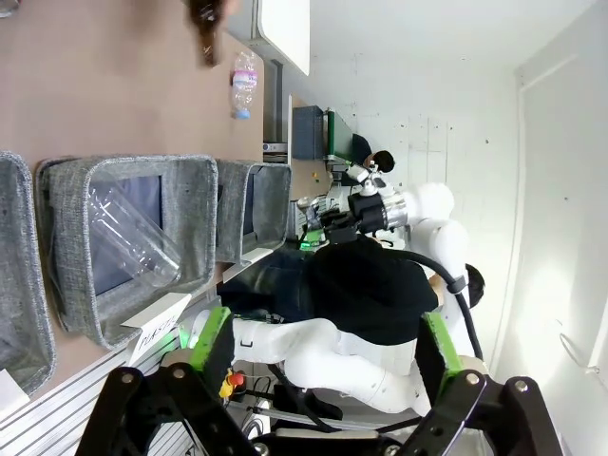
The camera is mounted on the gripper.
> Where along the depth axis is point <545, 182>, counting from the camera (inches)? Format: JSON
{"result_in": 89.6}
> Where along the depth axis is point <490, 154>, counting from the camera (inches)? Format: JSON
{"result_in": 109.4}
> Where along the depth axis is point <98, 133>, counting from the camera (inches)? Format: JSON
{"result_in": 16.1}
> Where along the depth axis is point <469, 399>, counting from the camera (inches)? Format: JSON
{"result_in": 3.3}
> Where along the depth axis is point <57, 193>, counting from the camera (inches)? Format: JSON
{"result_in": 12.0}
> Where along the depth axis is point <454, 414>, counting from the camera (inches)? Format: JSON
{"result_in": 3.1}
